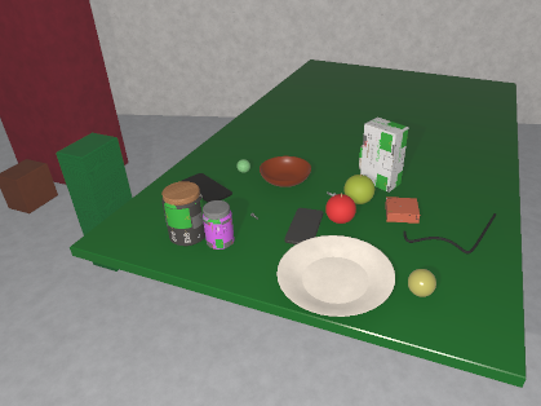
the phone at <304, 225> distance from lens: 111.6 cm
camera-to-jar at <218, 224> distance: 102.0 cm
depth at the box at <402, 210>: 112.1 cm
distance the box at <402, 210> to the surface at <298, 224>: 26.5 cm
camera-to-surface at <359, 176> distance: 117.3 cm
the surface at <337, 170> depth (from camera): 135.6 cm
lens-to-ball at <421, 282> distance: 87.6 cm
